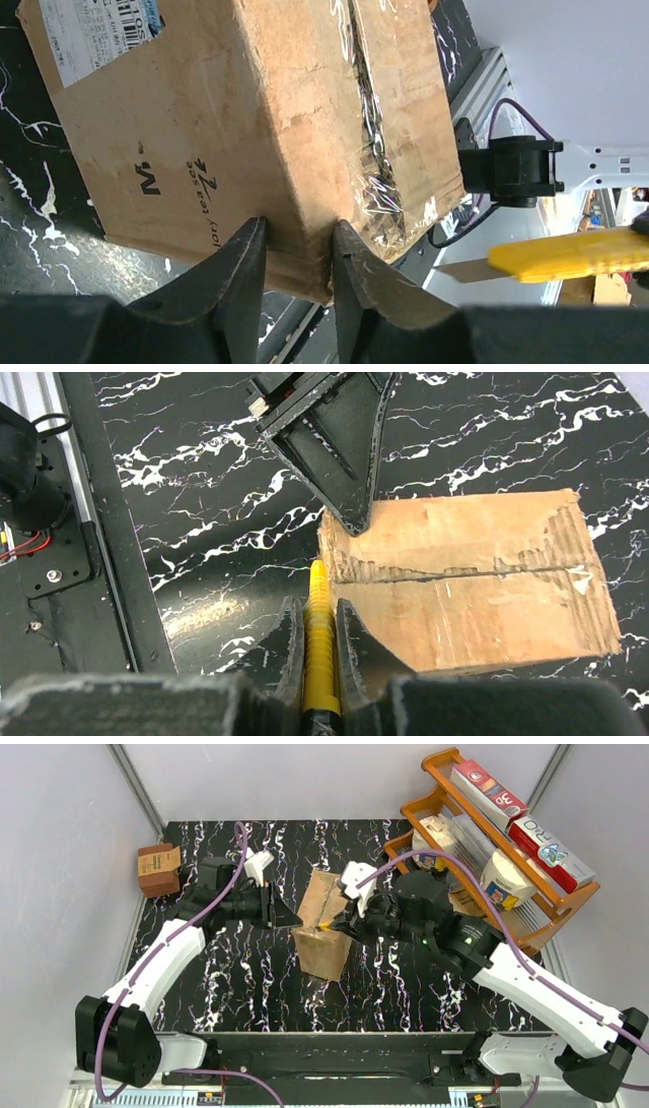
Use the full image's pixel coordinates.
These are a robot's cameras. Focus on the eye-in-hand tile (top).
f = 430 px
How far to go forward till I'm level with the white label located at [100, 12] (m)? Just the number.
0.076
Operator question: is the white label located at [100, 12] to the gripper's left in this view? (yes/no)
Yes.
